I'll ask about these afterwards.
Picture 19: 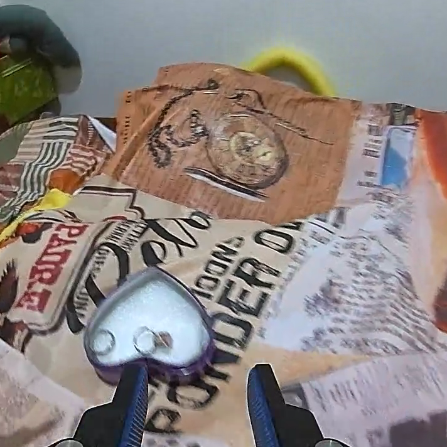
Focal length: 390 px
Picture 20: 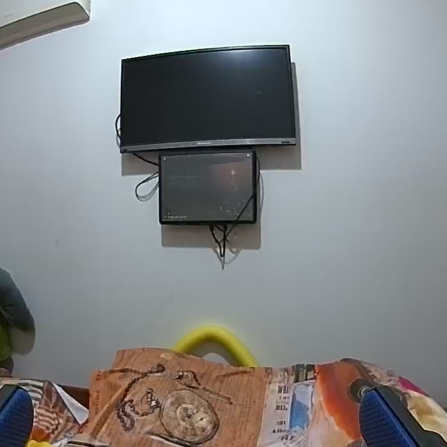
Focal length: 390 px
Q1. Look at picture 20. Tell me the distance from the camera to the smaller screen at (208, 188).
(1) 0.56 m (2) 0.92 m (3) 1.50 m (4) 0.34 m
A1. (3) 1.50 m

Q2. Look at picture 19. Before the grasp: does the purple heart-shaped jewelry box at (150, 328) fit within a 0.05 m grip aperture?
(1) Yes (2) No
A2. (2) No

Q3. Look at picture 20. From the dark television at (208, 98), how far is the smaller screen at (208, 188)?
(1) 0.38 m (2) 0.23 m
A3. (1) 0.38 m

